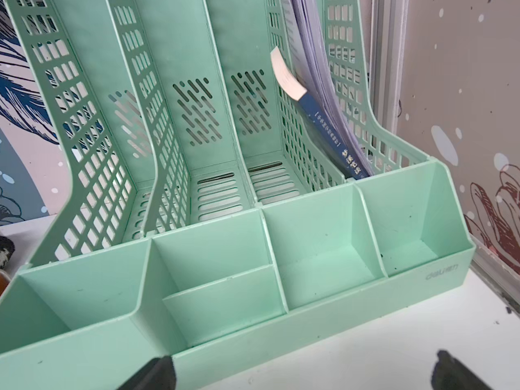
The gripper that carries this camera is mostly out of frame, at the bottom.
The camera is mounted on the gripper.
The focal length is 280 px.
| sideways offset of the basket at [213, 254] from fingertips | Left by 0.07 meters. |
| fingertip advance needed to reach the basket at [213, 254] | 0.12 meters. |
